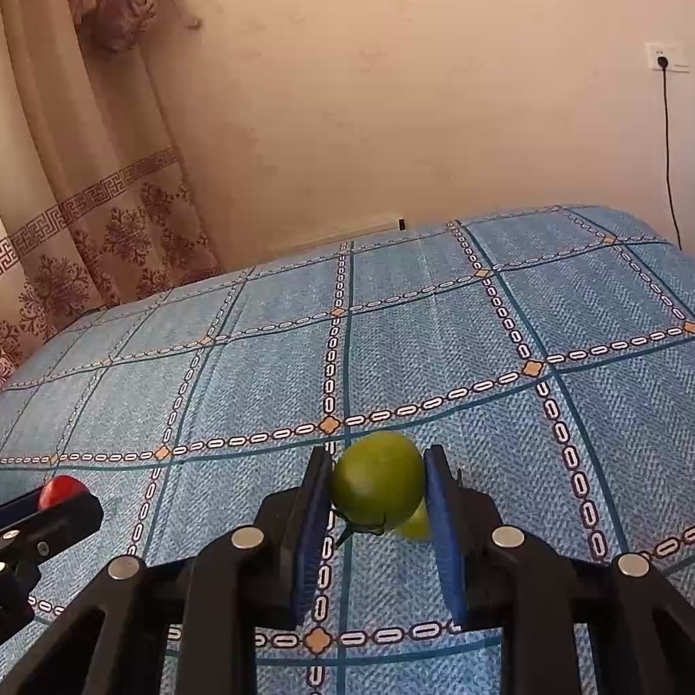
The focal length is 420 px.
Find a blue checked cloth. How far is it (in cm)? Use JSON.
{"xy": [597, 386], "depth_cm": 21.7}
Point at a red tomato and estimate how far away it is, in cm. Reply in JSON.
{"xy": [63, 487], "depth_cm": 13.9}
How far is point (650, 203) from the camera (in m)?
1.118
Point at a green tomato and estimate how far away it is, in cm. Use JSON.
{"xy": [379, 481], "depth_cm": 10.7}
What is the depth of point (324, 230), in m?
1.211
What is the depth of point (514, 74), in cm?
92.3
